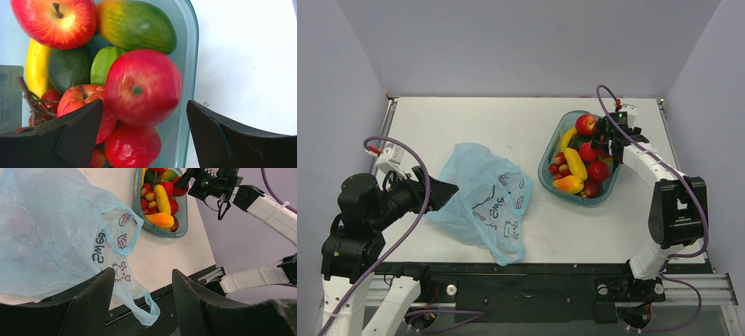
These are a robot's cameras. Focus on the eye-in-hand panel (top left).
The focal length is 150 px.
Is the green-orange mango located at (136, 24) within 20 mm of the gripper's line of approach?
no

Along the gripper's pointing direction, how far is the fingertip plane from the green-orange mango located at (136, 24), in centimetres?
I'd say 8 cm.

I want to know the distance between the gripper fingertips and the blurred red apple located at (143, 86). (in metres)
0.03 m in a straight line.

